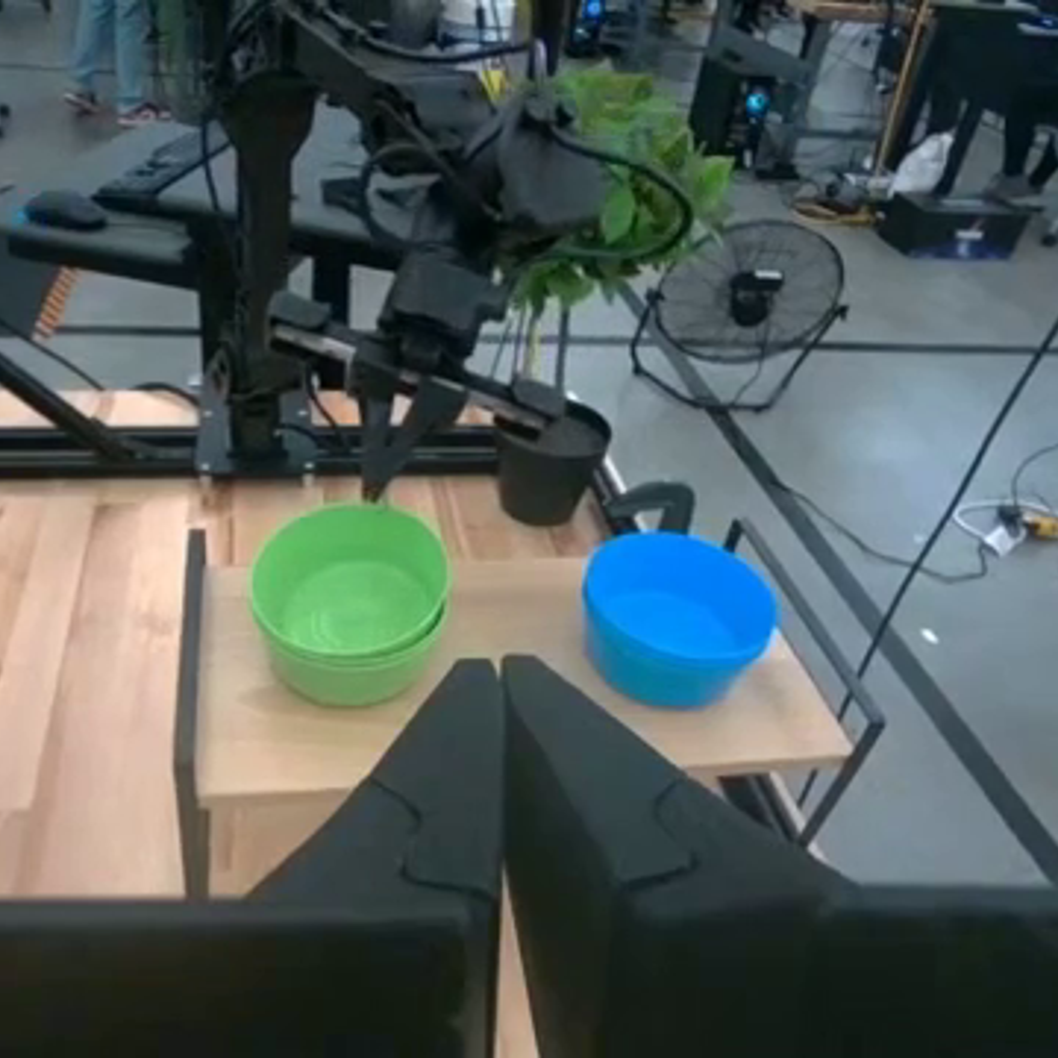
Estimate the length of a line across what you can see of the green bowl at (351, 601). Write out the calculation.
Real size ≈ 12.1 cm
Edge pixels: (254, 581), (448, 581)
Size in pixels = 448 − 254 = 194 px
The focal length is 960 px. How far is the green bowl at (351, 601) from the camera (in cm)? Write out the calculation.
Depth = focal length × real size / size in pixels = 960 × 12.1 / 194 = 59.9 cm
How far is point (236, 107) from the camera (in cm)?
74.1
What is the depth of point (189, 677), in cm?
53.6
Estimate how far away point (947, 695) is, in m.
2.015
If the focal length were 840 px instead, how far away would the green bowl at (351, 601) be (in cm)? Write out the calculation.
Depth = focal length × real size / size in pixels = 840 × 12.1 / 194 = 52.4 cm
